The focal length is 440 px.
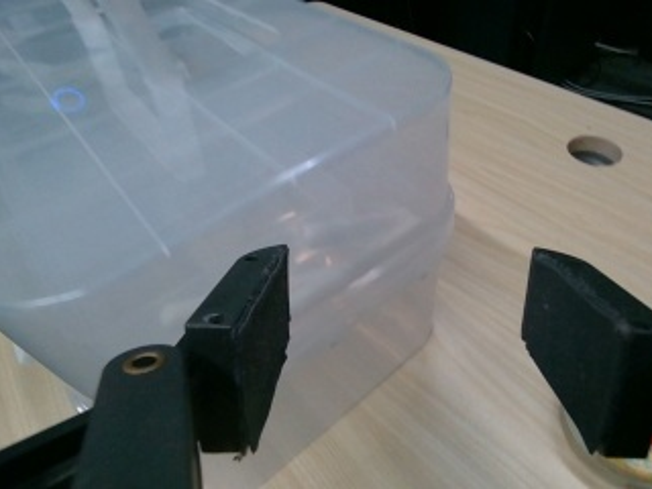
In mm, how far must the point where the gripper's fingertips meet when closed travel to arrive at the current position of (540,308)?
35

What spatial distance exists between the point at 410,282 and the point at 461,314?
0.316ft

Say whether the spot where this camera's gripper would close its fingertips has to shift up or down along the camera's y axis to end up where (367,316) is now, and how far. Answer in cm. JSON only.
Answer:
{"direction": "down", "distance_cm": 2.8}

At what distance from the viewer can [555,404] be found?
0.25 m

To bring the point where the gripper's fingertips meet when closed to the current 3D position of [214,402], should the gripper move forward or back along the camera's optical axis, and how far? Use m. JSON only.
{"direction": "back", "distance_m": 0.038}

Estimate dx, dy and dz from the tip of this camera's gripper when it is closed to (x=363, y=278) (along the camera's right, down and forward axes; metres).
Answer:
(-0.001, 0.006, 0.087)

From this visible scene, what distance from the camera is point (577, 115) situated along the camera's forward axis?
17.46 inches

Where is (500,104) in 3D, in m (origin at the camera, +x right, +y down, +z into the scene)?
(0.194, -0.155, 0.475)

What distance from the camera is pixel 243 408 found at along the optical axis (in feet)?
0.24

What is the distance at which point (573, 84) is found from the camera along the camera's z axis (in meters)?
1.72

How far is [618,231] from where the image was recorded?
0.33 m

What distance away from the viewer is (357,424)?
0.854 feet

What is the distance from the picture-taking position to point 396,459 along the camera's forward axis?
0.801 ft

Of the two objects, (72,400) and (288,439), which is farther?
(72,400)

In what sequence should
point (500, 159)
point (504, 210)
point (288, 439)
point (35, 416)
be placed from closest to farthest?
point (288, 439) → point (35, 416) → point (504, 210) → point (500, 159)

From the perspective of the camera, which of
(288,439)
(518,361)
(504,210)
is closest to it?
(288,439)

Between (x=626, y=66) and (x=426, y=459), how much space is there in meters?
2.15

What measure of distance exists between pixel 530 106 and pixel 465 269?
24.9cm

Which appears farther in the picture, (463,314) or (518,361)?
(463,314)

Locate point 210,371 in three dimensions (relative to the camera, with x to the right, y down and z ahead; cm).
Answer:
(-1.8, 2.0, 7.1)

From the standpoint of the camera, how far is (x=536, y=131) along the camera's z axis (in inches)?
17.07

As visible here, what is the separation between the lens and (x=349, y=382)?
0.833 feet

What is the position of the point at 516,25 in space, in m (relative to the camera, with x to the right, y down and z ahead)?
(0.591, -0.679, 1.319)

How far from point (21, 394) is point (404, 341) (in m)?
0.26

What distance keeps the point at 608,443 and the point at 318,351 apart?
5.38 inches

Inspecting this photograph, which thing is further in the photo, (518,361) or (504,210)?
(504,210)

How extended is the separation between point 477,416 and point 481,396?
0.043 ft
